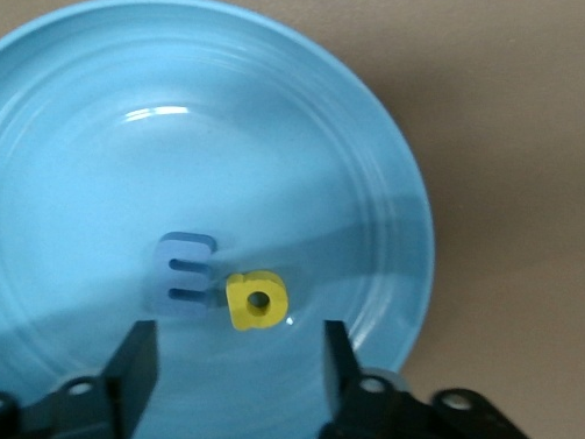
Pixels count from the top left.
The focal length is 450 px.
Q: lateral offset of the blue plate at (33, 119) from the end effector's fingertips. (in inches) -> My estimate is 3.1in to the left.
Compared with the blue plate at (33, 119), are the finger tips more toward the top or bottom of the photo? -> The finger tips are nearer the bottom of the photo than the blue plate at (33, 119).
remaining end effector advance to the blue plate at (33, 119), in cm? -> Close to 1.2cm.
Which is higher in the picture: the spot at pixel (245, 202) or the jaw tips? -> In the picture, the spot at pixel (245, 202) appears higher than the jaw tips.
